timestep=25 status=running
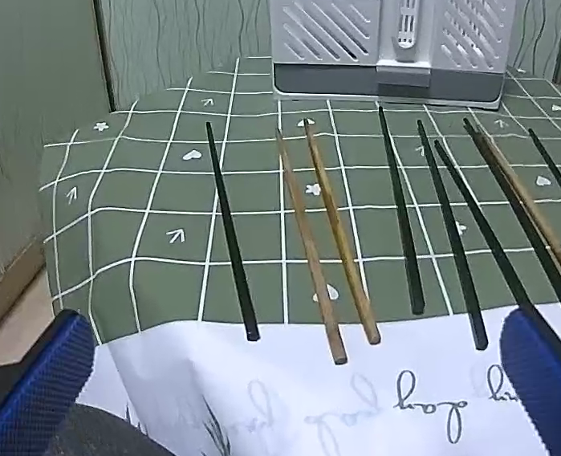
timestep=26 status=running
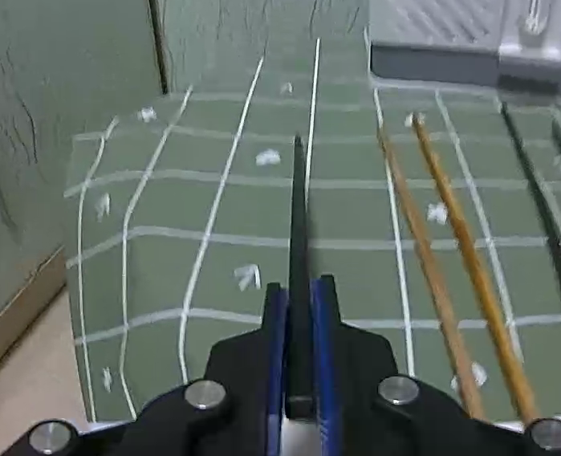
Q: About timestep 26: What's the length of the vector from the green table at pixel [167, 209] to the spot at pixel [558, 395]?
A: Around 0.215 meters.
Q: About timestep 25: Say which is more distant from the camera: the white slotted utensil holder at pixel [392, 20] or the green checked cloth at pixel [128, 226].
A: Probably the white slotted utensil holder.
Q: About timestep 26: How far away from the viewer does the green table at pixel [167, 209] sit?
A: I'd estimate 0.266 meters.
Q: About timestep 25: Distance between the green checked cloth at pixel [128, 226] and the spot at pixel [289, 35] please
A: Straight line: 0.239 meters.
